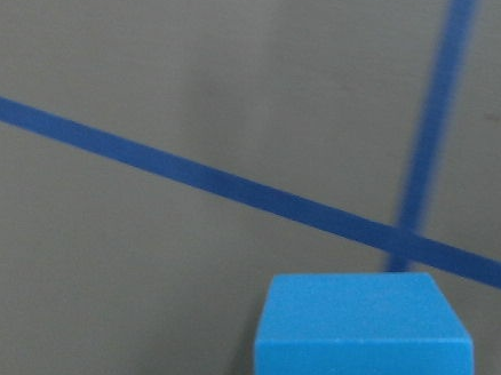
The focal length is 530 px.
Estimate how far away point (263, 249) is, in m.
0.212
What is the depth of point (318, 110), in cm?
21.0
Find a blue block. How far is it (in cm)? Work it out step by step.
Position in the image: (339, 334)
Edges: (257, 333), (467, 333)
Size in pixels = 467 - 257 = 210 px
Actual size ≈ 4.7 cm
Distance from the camera = focal length * actual size / size in pixels = 530 * 4.7 / 210 = 11.9 cm
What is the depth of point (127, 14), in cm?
21.8
